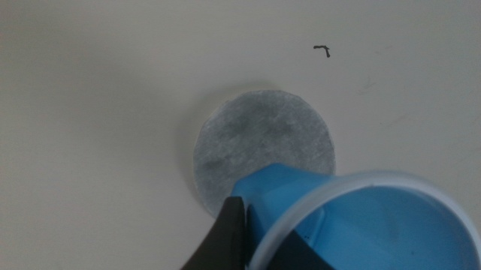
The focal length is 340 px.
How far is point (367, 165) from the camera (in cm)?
22.2
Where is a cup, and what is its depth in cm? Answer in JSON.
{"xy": [361, 224], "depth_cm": 18.4}
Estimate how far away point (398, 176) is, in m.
0.224
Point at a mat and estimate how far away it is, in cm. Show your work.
Pixel: (262, 142)
Edge pixels: (194, 168), (322, 121)
Apparent size = √((322 - 194)² + (168 - 121)²) = 136 px
Actual size ≈ 8.5 cm
Distance from the camera = focal length · actual size / apparent size = 340 · 8.5 / 136 = 21.2 cm
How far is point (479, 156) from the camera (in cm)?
23.5
